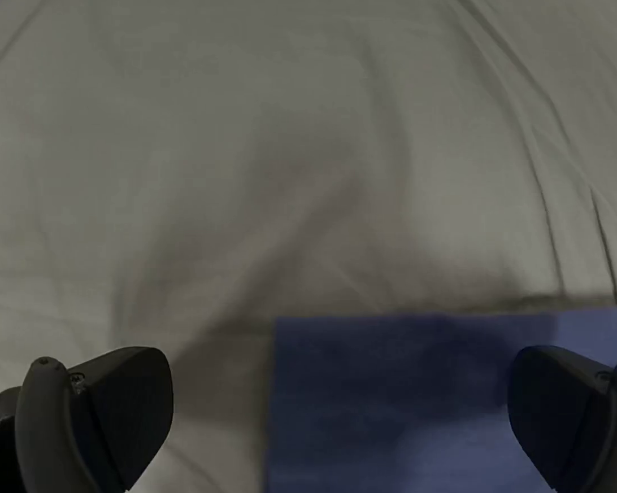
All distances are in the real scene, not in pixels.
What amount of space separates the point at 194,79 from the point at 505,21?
21.3 centimetres

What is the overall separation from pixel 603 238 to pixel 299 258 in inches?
5.77

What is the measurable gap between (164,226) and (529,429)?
142 mm

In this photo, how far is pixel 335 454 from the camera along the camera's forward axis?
0.095 m

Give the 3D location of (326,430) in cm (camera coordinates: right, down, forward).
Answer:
(0.5, 6.2, 9.8)

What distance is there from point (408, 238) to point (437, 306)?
0.028 meters

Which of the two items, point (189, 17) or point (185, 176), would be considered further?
point (189, 17)

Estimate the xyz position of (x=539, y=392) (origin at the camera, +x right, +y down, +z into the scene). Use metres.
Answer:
(0.063, 0.044, 0.069)

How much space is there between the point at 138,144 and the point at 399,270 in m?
0.126

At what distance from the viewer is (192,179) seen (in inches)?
4.93

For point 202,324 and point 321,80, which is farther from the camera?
point 321,80

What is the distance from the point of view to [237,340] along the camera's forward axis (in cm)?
10.9

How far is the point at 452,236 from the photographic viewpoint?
11.6 centimetres

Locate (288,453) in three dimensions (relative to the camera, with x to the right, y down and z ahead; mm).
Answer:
(-8, 71, 96)

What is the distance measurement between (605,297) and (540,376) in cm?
7.8

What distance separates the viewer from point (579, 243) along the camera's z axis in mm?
112

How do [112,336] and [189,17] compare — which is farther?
[189,17]

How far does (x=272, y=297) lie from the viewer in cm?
11.2

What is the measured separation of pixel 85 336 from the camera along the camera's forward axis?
0.356 ft

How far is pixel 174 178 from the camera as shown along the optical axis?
0.126m

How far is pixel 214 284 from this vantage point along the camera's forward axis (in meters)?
0.113
